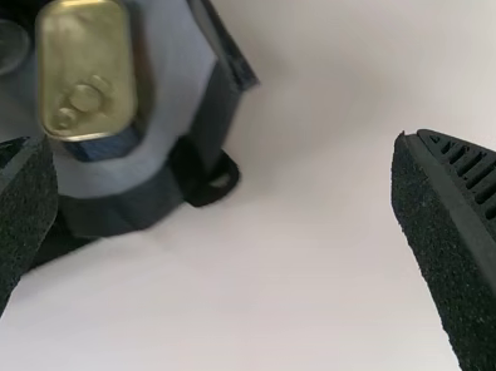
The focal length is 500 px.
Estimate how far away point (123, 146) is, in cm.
30.2
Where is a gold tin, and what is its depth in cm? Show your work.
Pixel: (87, 80)
Opposite edges: (38, 70), (132, 65)
Apparent size = sqrt((132 - 38)^2 + (70 - 65)^2) = 94 px
True size: about 5.5 cm
Distance = focal length * true size / apparent size = 500 * 5.5 / 94 = 29.3 cm
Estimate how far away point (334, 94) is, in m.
0.355
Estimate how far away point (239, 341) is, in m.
0.281
